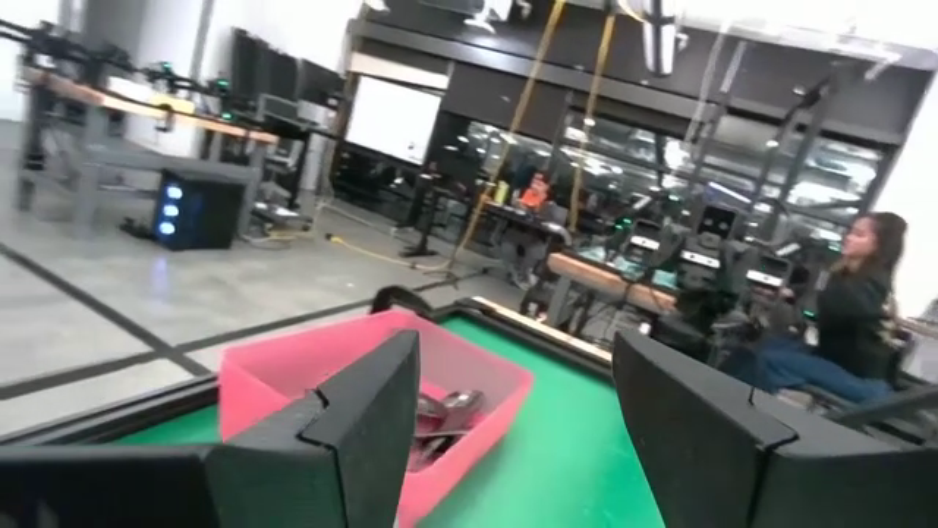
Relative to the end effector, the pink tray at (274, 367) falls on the left.
